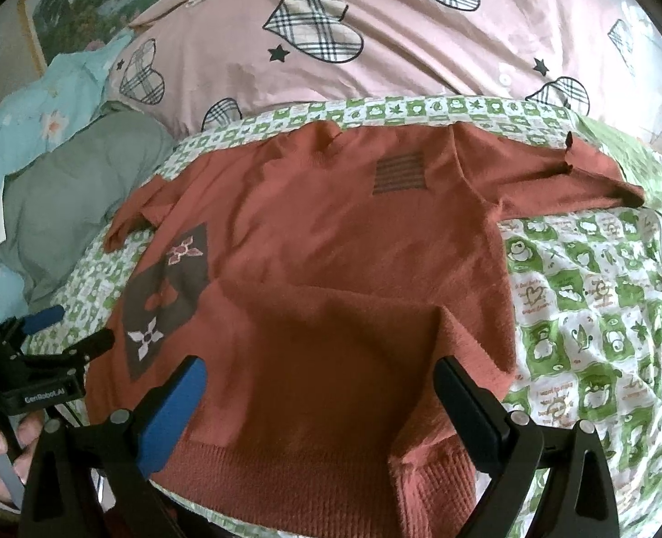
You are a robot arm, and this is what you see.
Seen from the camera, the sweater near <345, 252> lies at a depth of 11 in.
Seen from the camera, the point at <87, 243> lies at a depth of 18 in.
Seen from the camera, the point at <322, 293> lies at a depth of 9 in.
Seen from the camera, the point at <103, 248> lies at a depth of 17 in.
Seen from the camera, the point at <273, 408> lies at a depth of 8 in.
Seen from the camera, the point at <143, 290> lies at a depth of 12 in.
